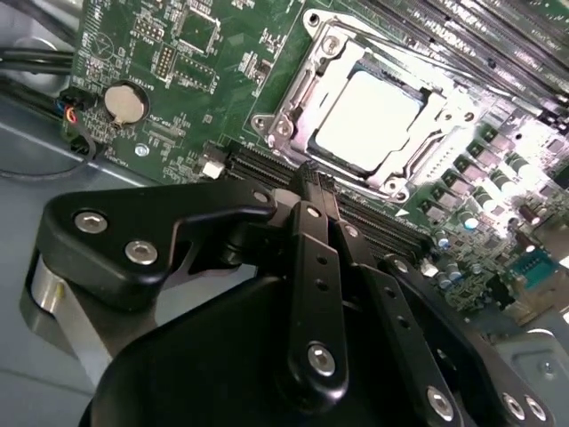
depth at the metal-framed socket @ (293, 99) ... 17.4cm
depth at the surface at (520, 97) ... 17.4cm
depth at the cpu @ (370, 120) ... 17.7cm
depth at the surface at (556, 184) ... 20.3cm
